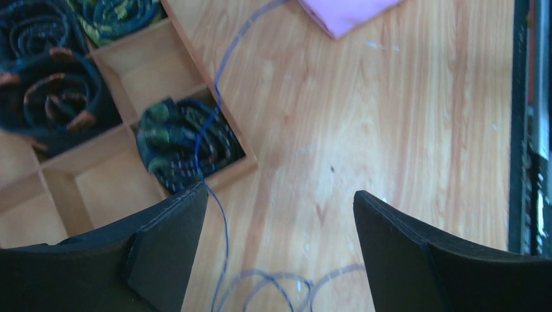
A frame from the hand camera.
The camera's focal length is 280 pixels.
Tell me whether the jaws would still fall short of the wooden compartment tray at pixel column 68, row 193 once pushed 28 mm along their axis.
yes
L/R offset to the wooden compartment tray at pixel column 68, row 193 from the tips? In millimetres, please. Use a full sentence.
Measured sideways from the fingers, the position of the wooden compartment tray at pixel column 68, row 193 is 205 mm to the left.
